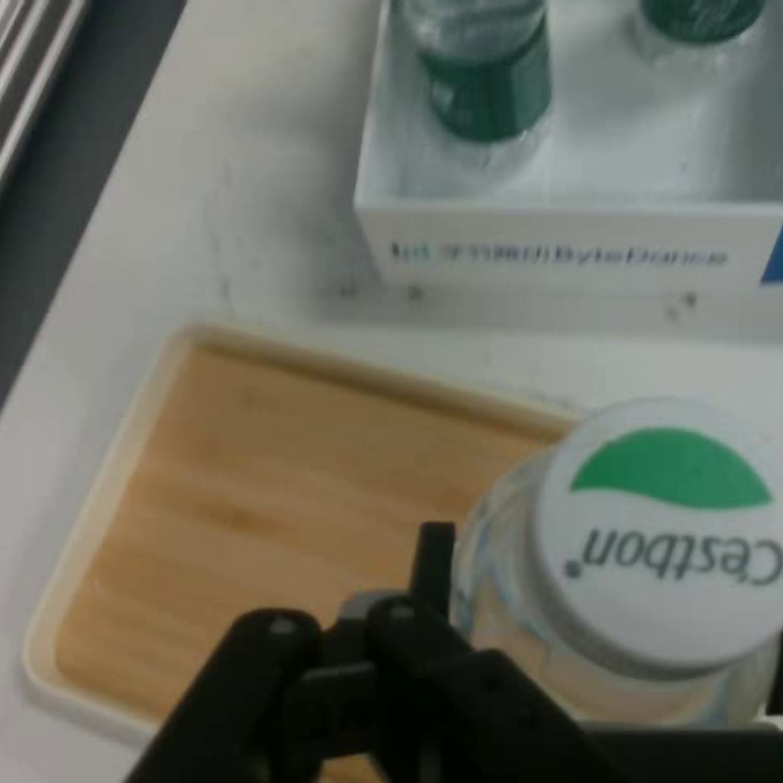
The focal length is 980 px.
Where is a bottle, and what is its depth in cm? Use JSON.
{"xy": [482, 48], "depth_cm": 41.8}
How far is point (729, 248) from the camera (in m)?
0.429
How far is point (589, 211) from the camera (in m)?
0.413
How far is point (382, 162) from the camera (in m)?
0.469
